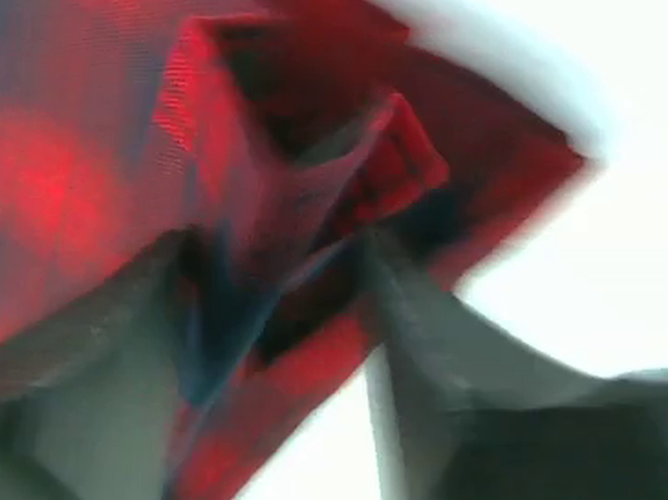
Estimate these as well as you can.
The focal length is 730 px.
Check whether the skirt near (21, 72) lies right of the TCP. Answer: no
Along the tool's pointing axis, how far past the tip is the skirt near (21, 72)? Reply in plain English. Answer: 71 millimetres ahead.
